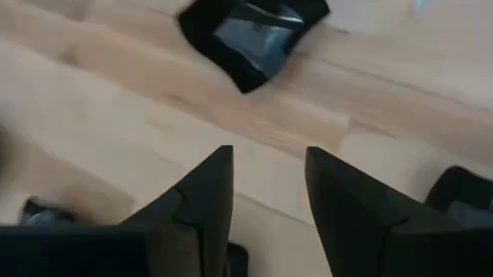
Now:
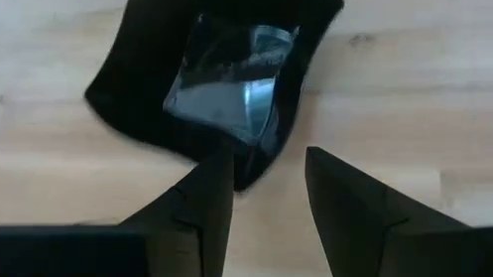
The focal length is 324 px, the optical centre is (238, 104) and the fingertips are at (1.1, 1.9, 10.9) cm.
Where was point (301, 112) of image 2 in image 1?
[289, 63]
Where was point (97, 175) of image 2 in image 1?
[168, 62]
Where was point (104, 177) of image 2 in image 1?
[172, 64]
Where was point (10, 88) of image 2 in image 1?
out of view
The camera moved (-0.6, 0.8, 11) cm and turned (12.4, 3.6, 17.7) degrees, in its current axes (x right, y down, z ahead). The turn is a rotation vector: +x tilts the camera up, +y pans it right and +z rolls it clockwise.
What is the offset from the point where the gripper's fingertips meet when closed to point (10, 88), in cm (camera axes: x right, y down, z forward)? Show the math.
In image 1: out of view, so can't triangulate
Depth ≈ 19.9 cm
Right of the camera ≈ -14.2 cm
Down from the camera ≈ -1.0 cm
From the fingertips = (right, down, depth) - fingertips = (-14.2, -1.0, 19.9) - (1.1, 1.9, 10.9) = (-15.3, -2.9, 9.0) cm
If I closed now, would that point be between the fingertips? no
